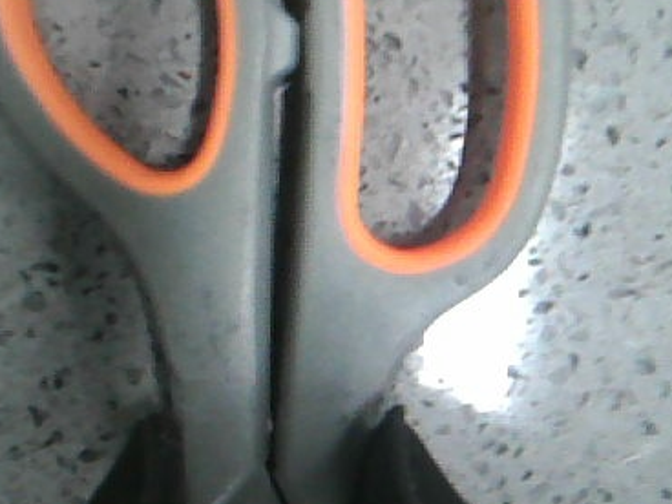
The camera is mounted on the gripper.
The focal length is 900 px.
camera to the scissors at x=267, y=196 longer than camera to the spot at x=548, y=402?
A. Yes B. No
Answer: B
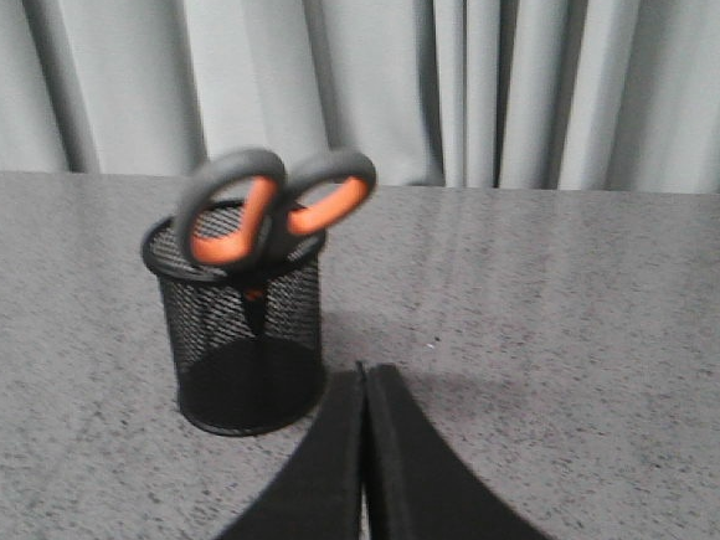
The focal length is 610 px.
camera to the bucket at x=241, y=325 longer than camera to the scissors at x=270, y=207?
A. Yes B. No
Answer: A
